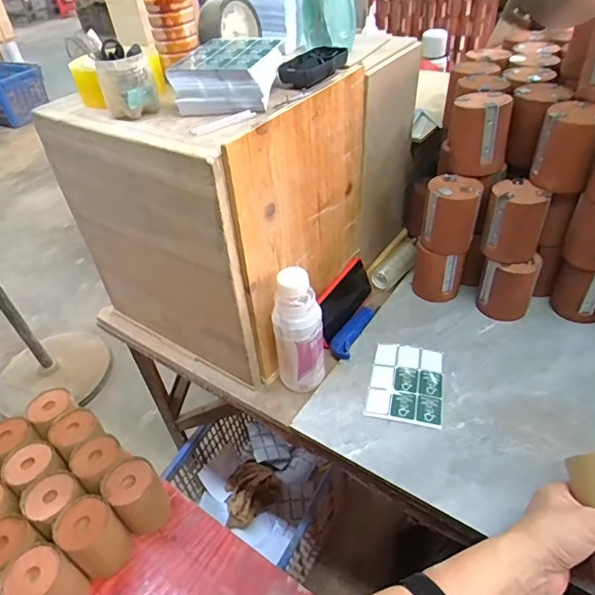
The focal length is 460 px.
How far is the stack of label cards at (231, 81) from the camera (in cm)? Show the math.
Edges: (165, 73), (278, 66)
Physical span ≈ 14.1 cm
Span in pixels = √((278 - 165)² + (73 - 66)²) = 113 px
Depth = focal length × physical span / span in pixels = 460 × 14.1 / 113 = 57.4 cm
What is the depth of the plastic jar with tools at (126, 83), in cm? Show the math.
Edges: (111, 38), (137, 119)
Physical span ≈ 10.2 cm
Span in pixels = √((137 - 111)² + (119 - 38)²) = 85 px
Depth = focal length × physical span / span in pixels = 460 × 10.2 / 85 = 55.2 cm
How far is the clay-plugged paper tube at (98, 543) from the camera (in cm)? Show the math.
Edges: (65, 508), (122, 567)
Physical span ≈ 13.3 cm
Span in pixels = √((122 - 65)² + (567 - 508)²) = 82 px
Depth = focal length × physical span / span in pixels = 460 × 13.3 / 82 = 74.6 cm
